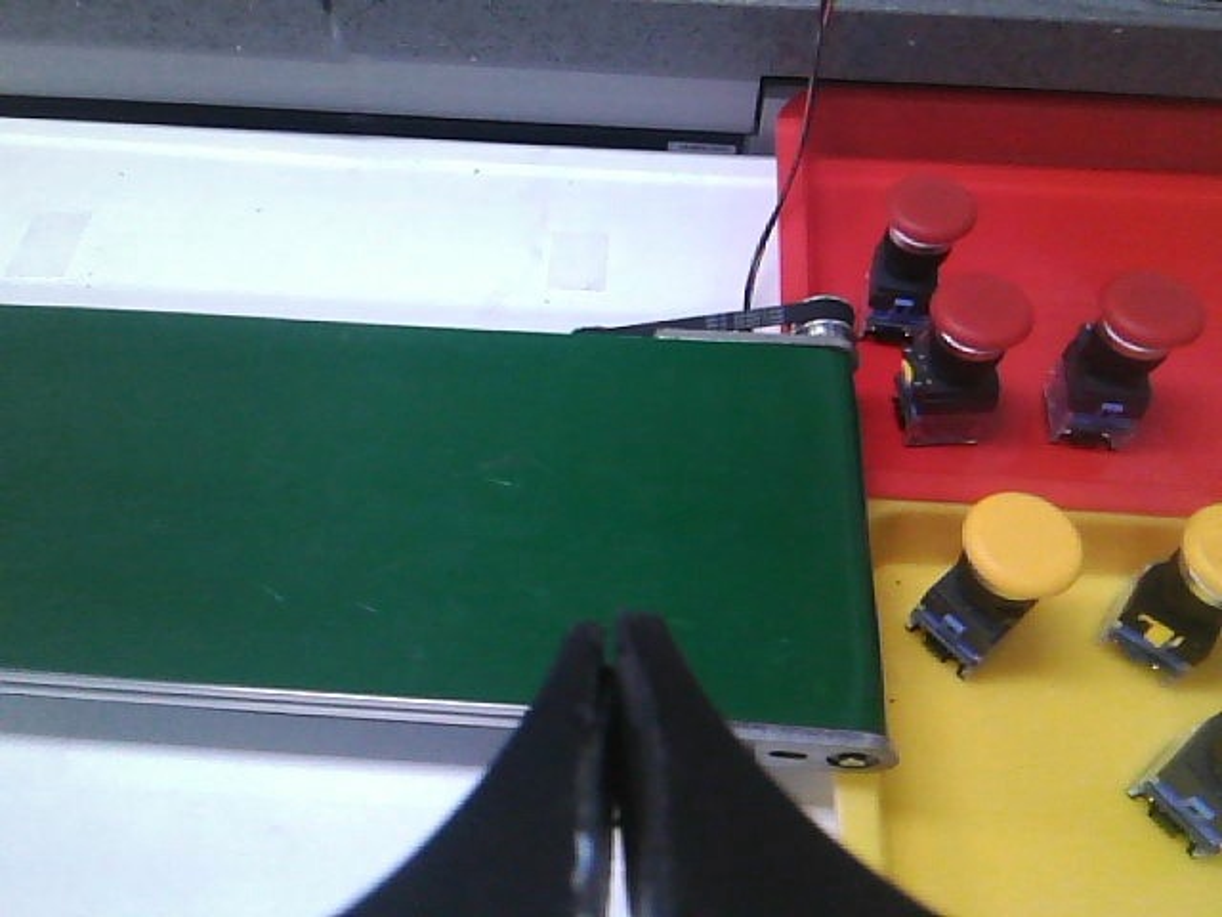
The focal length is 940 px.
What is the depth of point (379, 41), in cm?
48.3
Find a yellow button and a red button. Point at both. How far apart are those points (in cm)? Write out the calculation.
Yellow button: pixel (1020, 543), depth ~ 30.8 cm
Red button: pixel (978, 310), depth ~ 36.2 cm
Difference in the image plane ~ 8.3 cm
Depth difference = 36.2 - 30.8 = 5.4 cm
Straight-line distance = sqrt(difference in the image plane**2 + depth difference**2) = sqrt(8.3**2 + 5.4**2) = 9.9 cm
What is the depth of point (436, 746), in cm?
35.0
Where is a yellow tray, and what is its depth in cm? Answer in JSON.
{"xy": [1003, 812], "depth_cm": 33.4}
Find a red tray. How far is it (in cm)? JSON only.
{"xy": [1096, 190], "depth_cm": 50.6}
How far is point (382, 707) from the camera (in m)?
0.293
